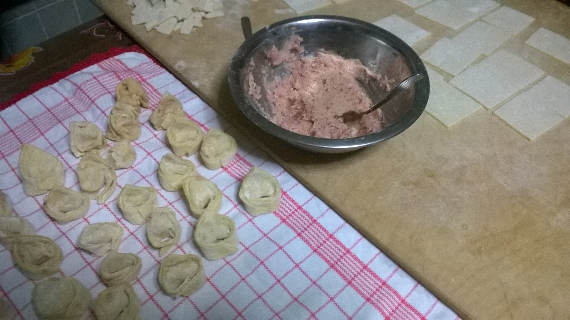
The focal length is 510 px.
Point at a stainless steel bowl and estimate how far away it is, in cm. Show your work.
Position in the image: (341, 44)
Opposite edges: (229, 65), (428, 82)
Size in pixels = √((428 - 229)² + (82 - 65)²) = 200 px
Real size ≈ 24.4 cm
Depth = focal length × real size / size in pixels = 510 × 24.4 / 200 = 62.2 cm
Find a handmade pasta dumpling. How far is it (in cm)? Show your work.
Position in the image: (39, 170)
Opposite edges: (24, 143), (49, 189)
Size in pixels = √((49 - 24)² + (189 - 143)²) = 52 px
Real size ≈ 5.8 cm
Depth = focal length × real size / size in pixels = 510 × 5.8 / 52 = 56.9 cm
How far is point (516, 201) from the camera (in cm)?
56.4
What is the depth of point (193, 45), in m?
0.737
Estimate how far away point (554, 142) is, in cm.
61.6
